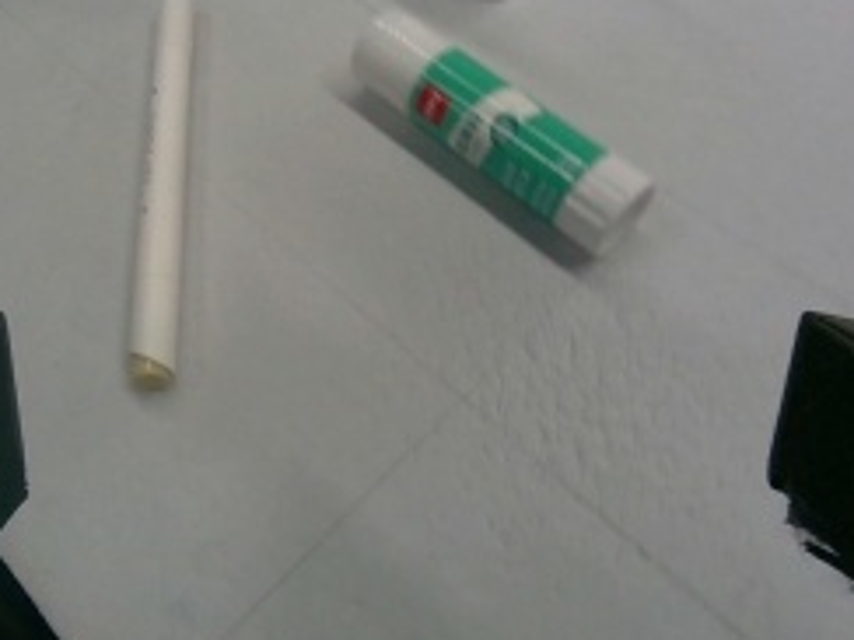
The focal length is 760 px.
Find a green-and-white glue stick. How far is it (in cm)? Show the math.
Position in the image: (565, 176)
Edge pixels: (474, 161), (521, 96)
Size in pixels = sqrt((521 - 474)^2 + (161 - 96)^2) = 80 px
Physical size ≈ 2.2 cm
Depth = focal length * physical size / size in pixels = 760 * 2.2 / 80 = 20.9 cm
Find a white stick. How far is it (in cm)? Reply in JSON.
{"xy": [162, 215], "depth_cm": 21.9}
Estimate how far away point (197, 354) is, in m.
0.21
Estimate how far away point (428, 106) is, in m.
0.22
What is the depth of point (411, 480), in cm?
18.7
